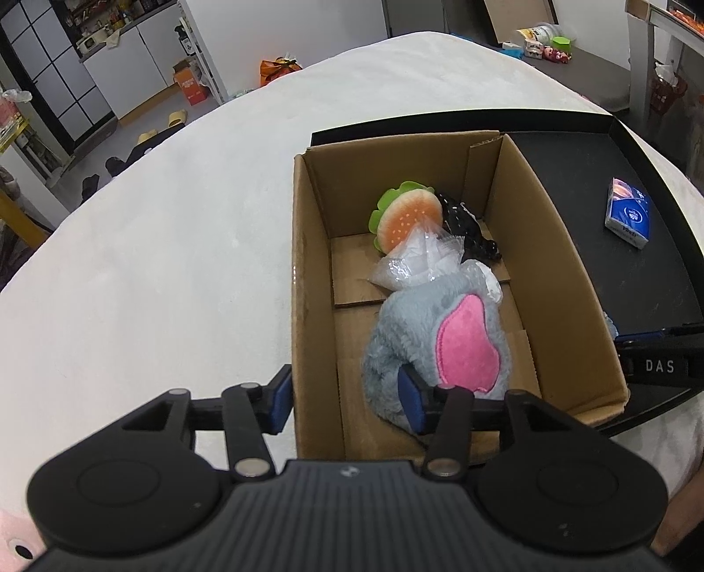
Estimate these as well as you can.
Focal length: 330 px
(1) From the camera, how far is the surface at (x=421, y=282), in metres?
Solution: about 0.191 m
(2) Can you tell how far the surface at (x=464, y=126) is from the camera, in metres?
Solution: about 0.332 m
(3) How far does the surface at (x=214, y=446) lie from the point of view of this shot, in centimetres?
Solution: about 23.5 cm
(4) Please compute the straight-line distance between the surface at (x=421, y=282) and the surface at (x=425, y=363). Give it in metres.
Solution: about 0.061 m
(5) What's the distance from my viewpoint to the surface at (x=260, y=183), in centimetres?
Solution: about 37.7 cm
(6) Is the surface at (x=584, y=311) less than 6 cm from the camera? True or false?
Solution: false
